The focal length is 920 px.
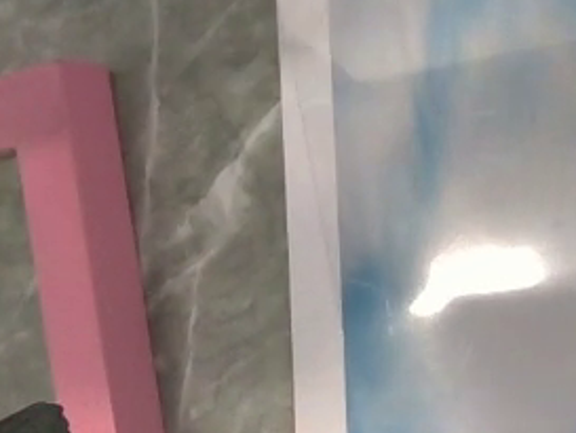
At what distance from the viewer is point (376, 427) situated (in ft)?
0.750

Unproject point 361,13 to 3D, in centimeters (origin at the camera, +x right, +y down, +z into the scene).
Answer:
(1.8, -4.9, 22.8)

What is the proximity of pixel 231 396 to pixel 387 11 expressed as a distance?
0.364 feet

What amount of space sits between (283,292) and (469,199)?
58 millimetres

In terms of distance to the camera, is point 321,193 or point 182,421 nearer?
point 321,193

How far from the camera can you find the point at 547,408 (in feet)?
0.679

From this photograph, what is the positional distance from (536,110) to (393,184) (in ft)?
0.128

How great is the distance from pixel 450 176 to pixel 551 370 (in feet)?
0.169

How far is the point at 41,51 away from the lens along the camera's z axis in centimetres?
28.5

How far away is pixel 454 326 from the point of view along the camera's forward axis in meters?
0.218

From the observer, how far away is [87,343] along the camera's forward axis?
0.253 metres

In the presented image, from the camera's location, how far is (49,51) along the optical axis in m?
0.283

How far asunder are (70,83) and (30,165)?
2.5 centimetres

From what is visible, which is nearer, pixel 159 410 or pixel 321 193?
pixel 321 193

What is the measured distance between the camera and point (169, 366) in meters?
0.265

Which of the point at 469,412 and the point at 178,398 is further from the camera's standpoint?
the point at 178,398

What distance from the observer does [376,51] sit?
0.743 feet

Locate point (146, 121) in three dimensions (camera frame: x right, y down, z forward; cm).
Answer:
(-3.9, -2.6, 26.6)

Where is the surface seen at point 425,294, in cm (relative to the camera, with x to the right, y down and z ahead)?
(3.4, 1.9, 22.2)

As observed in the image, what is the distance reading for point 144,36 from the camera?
0.265 meters
